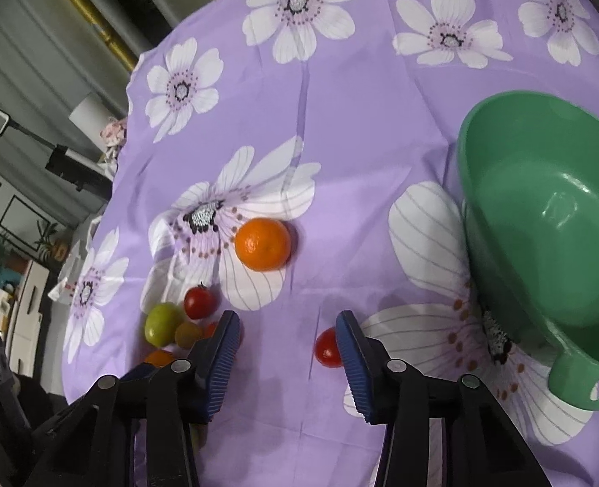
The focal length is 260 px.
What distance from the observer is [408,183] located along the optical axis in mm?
175

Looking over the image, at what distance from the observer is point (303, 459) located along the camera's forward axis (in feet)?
0.428

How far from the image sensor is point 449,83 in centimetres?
25.1

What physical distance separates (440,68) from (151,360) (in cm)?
49.7

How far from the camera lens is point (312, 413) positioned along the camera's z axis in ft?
0.486

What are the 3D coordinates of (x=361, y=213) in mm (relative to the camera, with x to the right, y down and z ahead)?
(47, -23, 196)

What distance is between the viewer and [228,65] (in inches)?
17.11

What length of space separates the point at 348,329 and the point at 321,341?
0.057 meters

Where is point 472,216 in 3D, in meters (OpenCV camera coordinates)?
(0.080, -0.013, 0.100)

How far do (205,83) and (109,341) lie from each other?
0.527m

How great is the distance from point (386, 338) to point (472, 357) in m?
0.061

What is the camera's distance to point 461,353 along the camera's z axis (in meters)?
0.111

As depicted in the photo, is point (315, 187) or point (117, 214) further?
point (117, 214)

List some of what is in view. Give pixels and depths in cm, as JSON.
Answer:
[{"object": "green bowl", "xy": [464, 163], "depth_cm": 10.9}, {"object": "small red tomato", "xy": [327, 353], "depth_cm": 14.7}]

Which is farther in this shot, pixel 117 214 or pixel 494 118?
pixel 117 214

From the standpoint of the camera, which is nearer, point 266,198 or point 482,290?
point 482,290

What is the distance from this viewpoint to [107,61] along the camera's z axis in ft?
2.314

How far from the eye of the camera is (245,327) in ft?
0.670
